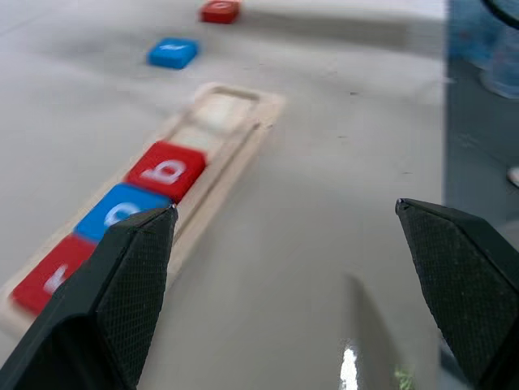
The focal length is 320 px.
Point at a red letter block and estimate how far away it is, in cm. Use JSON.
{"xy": [168, 168], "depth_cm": 15.3}
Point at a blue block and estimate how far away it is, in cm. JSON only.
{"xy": [125, 199], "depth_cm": 14.1}
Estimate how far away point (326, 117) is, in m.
0.19
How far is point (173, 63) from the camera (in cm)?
23.3
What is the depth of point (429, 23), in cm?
27.9
